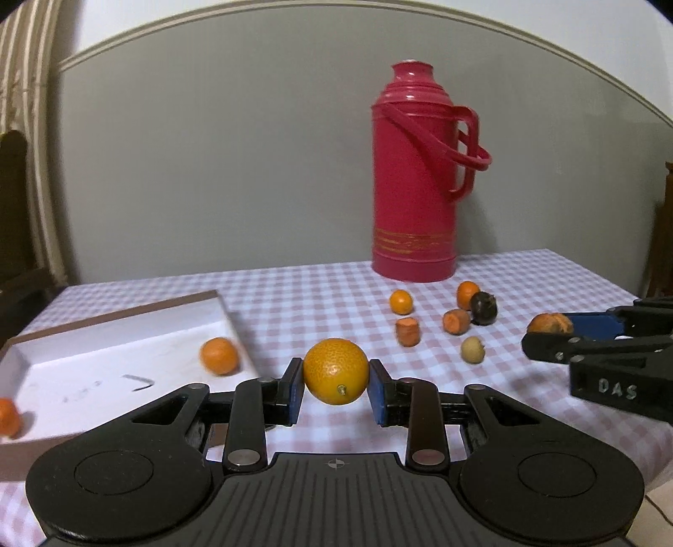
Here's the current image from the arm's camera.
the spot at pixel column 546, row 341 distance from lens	0.164 meters
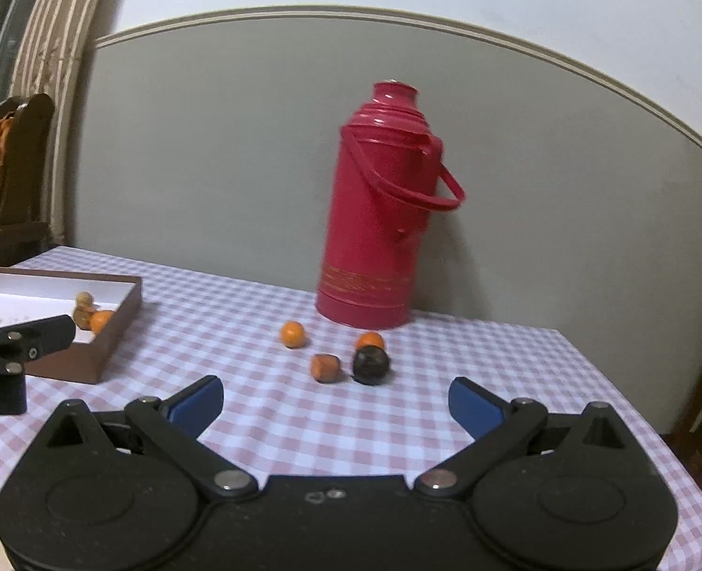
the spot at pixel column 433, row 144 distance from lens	0.411 meters
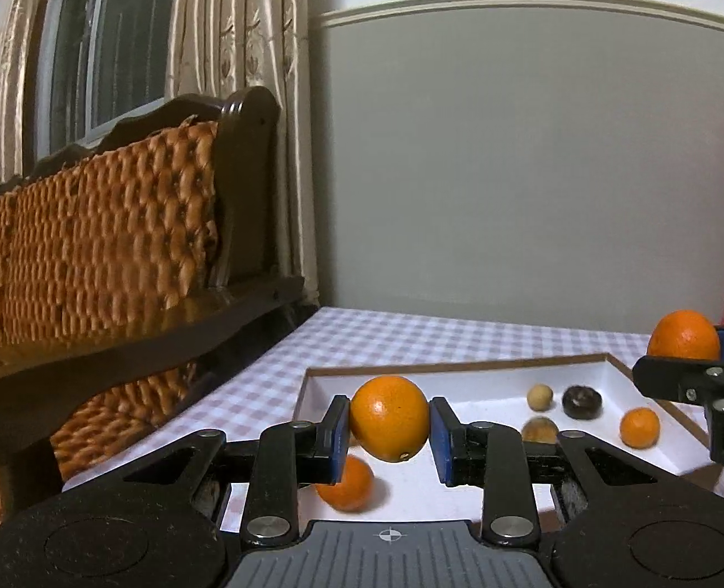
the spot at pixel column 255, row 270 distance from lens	0.684 meters
